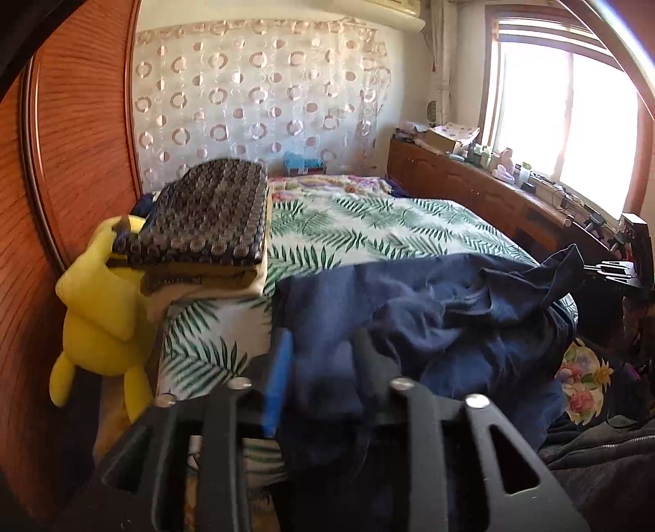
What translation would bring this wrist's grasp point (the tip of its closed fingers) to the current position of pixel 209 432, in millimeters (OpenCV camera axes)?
(-29, 6, -79)

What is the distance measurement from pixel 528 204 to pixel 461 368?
1501 mm

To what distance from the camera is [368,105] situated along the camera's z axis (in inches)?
74.02

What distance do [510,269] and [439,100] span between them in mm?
2273

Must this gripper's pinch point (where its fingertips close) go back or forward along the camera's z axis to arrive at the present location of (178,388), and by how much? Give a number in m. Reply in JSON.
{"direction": "forward", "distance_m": 0.055}

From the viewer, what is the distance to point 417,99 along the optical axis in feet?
6.36

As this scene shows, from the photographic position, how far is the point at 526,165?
4.080 feet

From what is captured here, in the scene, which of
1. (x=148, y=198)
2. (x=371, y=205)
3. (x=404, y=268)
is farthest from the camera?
(x=148, y=198)

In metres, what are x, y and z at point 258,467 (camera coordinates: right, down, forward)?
(-0.046, 0.140, 0.141)

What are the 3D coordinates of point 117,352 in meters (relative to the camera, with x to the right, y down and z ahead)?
(-0.359, 0.136, 0.321)

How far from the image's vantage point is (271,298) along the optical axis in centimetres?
28.9

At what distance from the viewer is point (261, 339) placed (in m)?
0.24

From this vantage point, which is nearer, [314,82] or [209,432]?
[209,432]

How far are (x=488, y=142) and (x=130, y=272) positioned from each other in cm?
242.5

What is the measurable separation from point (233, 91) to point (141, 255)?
77.69 inches

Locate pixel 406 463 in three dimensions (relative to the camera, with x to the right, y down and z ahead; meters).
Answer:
(0.019, 0.043, 0.044)

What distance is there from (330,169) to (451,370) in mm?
2228

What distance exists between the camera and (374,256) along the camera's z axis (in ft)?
1.25

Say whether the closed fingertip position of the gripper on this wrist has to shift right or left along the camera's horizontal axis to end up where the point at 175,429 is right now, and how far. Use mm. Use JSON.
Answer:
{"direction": "left", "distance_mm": 41}

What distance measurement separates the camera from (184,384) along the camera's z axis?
19.0cm

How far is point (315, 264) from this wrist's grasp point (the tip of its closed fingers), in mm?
227

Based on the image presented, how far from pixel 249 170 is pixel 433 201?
1.592 feet

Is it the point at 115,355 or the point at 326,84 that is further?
the point at 326,84

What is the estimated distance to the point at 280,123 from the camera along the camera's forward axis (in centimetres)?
182.2

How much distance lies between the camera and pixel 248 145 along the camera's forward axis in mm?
1842

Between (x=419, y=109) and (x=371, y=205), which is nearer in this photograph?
(x=371, y=205)

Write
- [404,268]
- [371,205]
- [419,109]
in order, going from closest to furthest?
[404,268] < [371,205] < [419,109]
